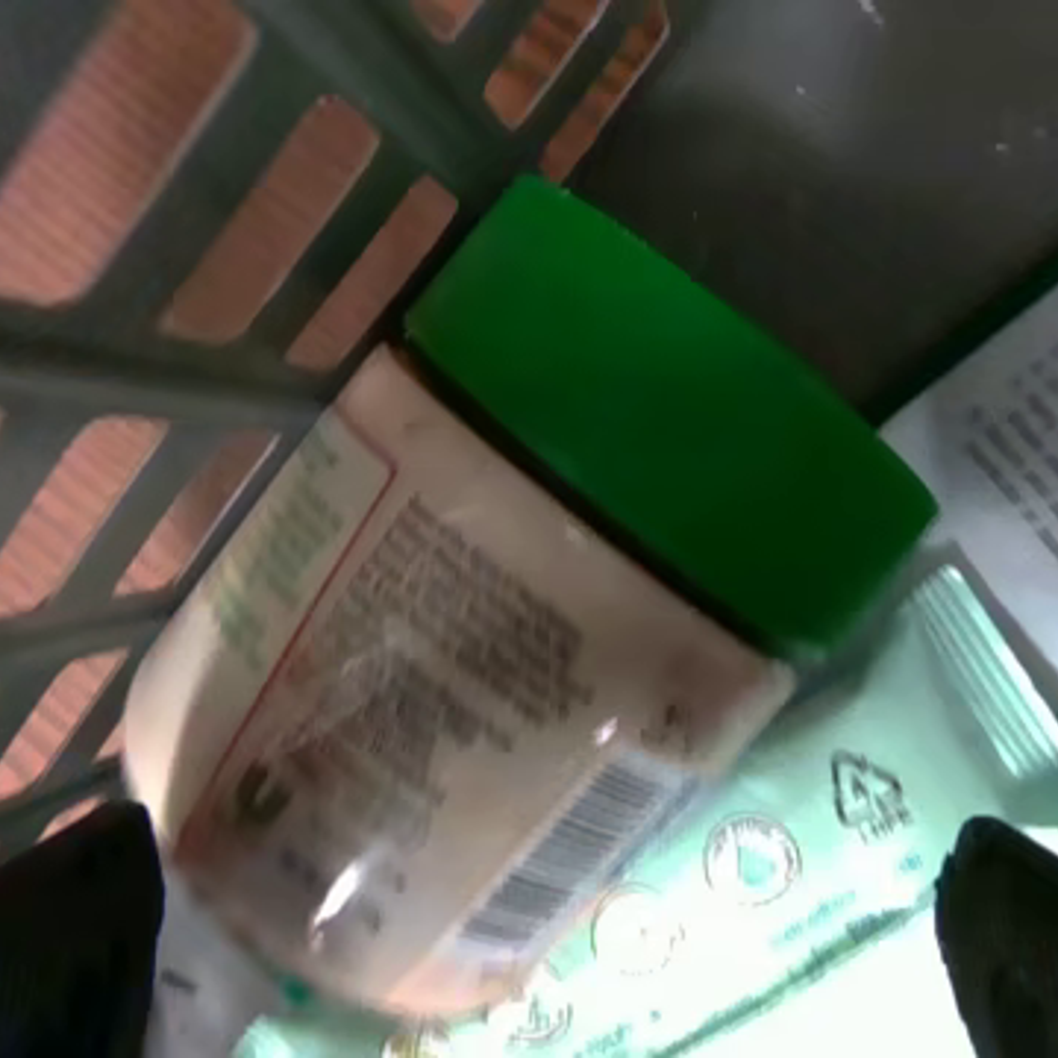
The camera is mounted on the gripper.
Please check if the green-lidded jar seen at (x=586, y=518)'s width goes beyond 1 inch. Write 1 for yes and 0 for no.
1
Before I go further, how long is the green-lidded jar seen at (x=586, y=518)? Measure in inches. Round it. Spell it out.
three inches
